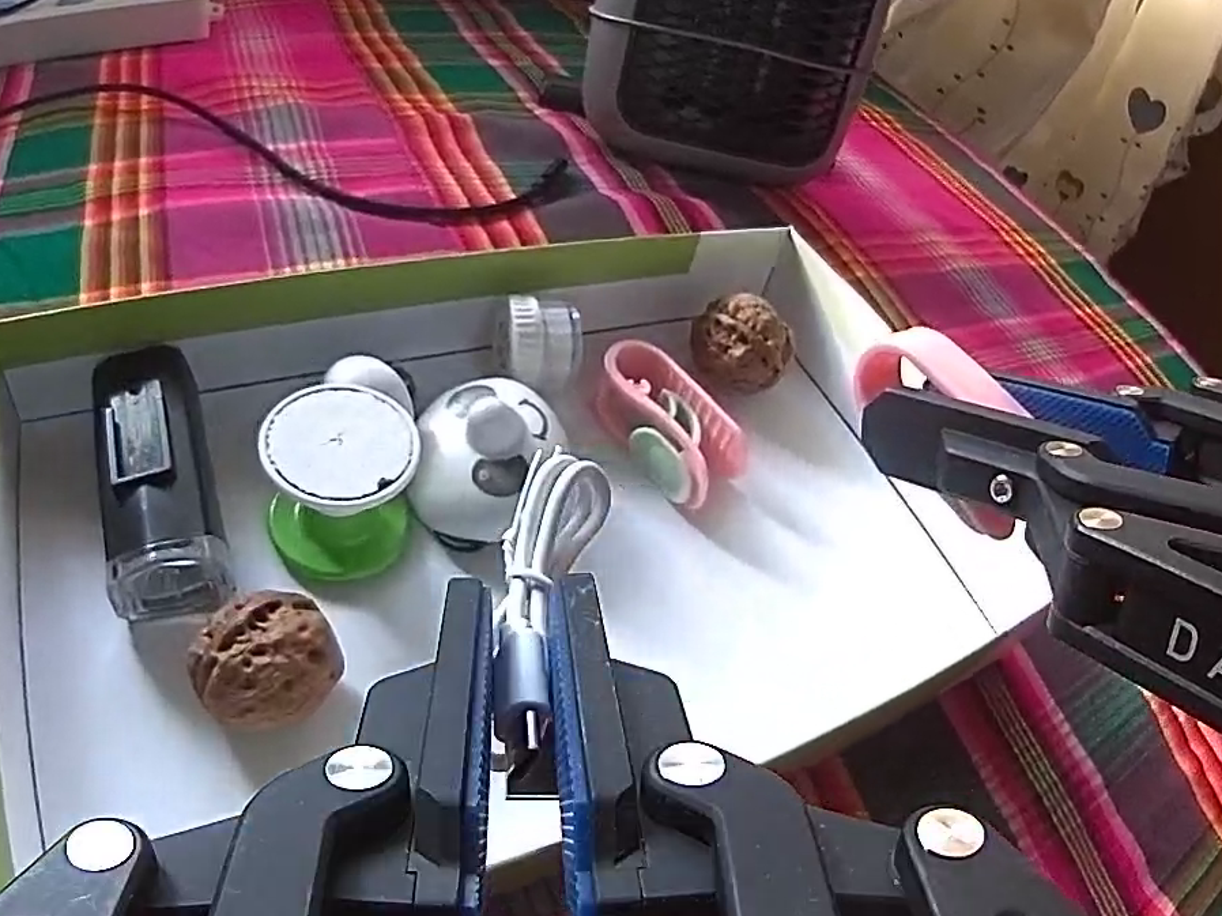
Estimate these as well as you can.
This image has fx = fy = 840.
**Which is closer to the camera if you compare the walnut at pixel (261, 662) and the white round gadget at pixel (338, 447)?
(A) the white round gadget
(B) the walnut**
B

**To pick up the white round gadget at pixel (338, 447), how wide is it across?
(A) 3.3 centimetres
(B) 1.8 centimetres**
A

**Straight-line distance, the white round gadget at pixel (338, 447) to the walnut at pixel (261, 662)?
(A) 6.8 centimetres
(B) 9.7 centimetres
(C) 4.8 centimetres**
C

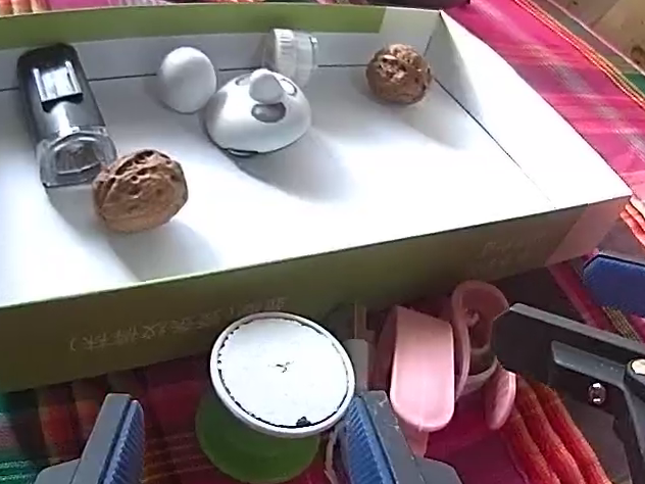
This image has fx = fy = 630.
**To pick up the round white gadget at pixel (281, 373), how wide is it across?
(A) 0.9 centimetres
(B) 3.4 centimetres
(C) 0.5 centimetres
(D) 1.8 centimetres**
B

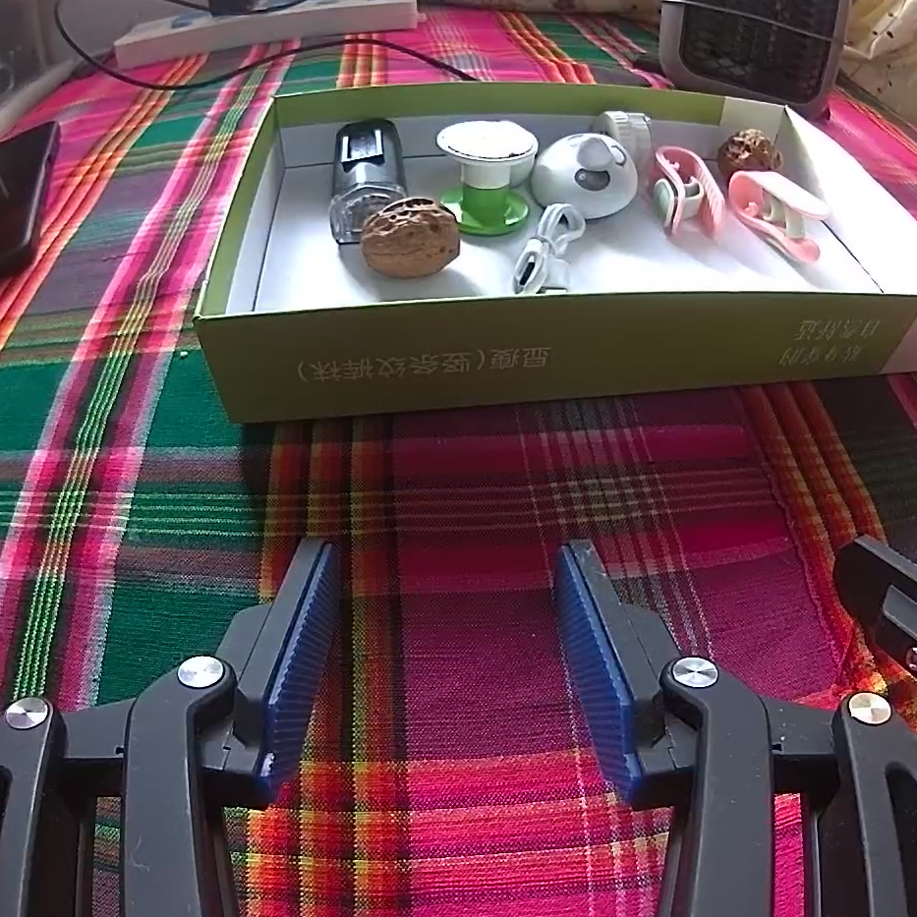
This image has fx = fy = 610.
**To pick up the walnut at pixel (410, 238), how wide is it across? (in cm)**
2.9 centimetres.

